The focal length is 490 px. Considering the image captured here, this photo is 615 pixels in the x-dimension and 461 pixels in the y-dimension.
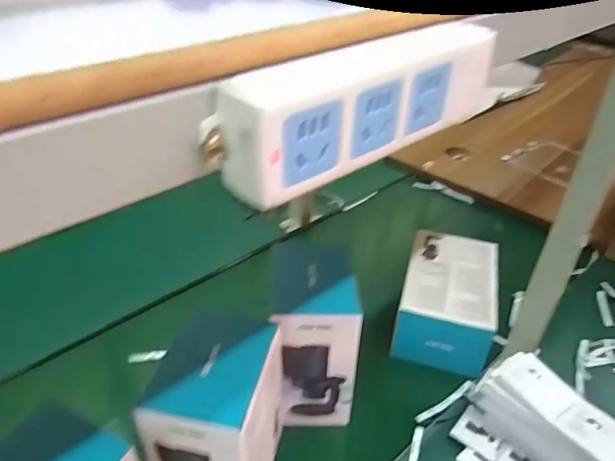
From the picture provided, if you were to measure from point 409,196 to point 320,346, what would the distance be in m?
2.003

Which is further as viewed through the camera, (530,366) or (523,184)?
(523,184)

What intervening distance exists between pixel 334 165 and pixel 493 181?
1163 millimetres

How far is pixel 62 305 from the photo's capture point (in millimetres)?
1022

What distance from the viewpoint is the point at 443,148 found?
1451 millimetres

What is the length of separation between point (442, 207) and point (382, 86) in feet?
8.065

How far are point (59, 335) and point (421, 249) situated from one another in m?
0.764

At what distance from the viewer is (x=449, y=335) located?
2.567 feet

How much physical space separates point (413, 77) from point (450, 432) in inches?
24.51

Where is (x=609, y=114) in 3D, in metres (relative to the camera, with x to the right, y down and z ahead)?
(0.348, -0.133, 0.561)

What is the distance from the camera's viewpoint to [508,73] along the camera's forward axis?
68.34 inches

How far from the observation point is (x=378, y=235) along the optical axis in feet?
8.436

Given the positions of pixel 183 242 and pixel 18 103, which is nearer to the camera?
pixel 18 103

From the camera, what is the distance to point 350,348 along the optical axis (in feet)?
2.128

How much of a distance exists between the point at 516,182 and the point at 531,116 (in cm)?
43.6

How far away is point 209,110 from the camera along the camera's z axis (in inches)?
7.98

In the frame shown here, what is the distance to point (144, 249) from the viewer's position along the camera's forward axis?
1143 millimetres

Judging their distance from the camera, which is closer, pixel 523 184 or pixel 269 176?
pixel 269 176

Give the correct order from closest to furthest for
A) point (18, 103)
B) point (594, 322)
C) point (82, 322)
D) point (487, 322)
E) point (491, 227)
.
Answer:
point (18, 103) → point (487, 322) → point (594, 322) → point (82, 322) → point (491, 227)

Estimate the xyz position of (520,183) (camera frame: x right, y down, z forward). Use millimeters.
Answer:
(554, -122, 1266)

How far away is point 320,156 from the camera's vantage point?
21.8 centimetres

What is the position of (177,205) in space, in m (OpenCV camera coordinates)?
(-0.313, -0.060, 1.172)

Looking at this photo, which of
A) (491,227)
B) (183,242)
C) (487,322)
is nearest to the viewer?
(487,322)
